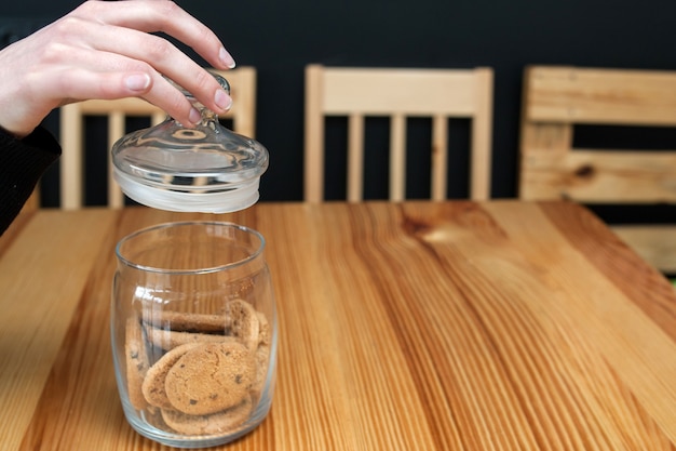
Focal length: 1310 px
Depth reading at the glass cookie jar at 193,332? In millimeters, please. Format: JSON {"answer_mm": 855}
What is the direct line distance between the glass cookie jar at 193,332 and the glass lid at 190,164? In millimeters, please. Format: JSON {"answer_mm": 109}
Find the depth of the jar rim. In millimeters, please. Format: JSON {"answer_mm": 954}
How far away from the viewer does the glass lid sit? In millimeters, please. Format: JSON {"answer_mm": 852}
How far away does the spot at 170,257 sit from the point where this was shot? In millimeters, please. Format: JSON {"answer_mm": 955}
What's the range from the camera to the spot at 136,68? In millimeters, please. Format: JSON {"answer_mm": 834}
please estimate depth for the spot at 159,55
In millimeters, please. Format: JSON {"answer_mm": 848}
